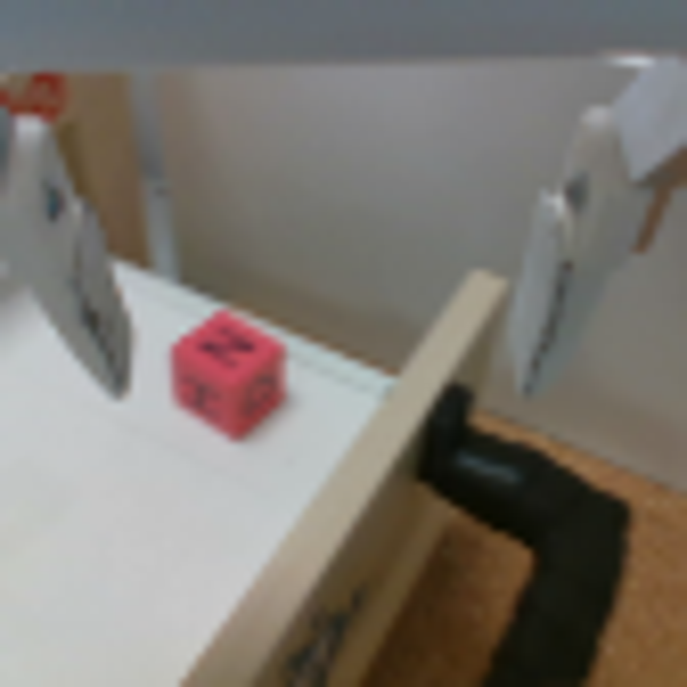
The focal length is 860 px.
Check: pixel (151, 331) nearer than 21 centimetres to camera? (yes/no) no
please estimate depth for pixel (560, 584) ~28.5 centimetres
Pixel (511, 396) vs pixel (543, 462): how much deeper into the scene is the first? ~21.7 centimetres
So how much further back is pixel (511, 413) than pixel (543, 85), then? ~13.0 centimetres
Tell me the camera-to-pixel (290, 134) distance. ~49.5 centimetres
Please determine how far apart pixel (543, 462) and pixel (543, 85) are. ~19.5 centimetres
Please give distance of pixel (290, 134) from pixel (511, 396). ~20.8 centimetres
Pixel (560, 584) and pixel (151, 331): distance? ~22.7 centimetres
